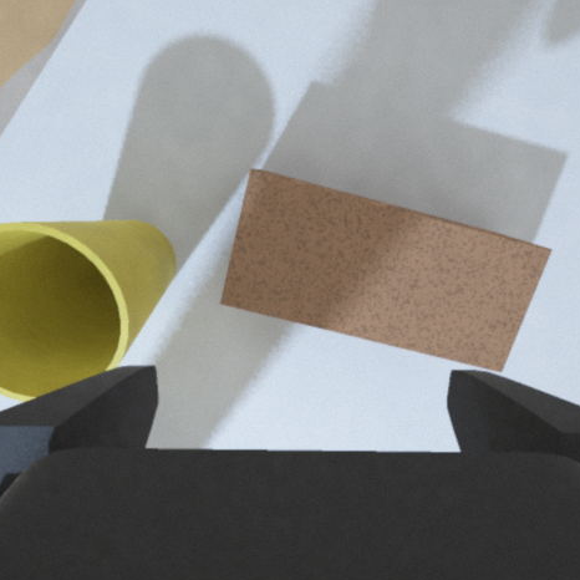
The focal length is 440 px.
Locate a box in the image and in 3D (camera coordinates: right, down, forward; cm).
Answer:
(380, 271), at (4.5, -0.9, 21.6)

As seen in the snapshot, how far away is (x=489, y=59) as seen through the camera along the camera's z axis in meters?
0.25

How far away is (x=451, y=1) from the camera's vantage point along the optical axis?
24.0 centimetres

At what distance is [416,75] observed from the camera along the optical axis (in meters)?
0.25

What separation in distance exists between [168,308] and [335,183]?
13.3 cm

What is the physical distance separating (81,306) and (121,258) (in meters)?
0.08

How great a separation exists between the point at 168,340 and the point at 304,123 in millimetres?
163

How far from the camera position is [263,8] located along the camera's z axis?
242 millimetres

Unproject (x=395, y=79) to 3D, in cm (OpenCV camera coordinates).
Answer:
(6.1, -12.1, 25.0)

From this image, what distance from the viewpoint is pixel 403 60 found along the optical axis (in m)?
0.25

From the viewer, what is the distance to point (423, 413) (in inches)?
12.04

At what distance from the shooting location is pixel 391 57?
0.812ft

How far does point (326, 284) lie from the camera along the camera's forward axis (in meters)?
0.22

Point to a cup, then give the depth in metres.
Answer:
(52,300), 0.233 metres

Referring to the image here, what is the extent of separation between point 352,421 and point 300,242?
0.507 ft

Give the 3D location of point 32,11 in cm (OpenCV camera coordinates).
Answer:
(-14.2, -15.4, 24.5)
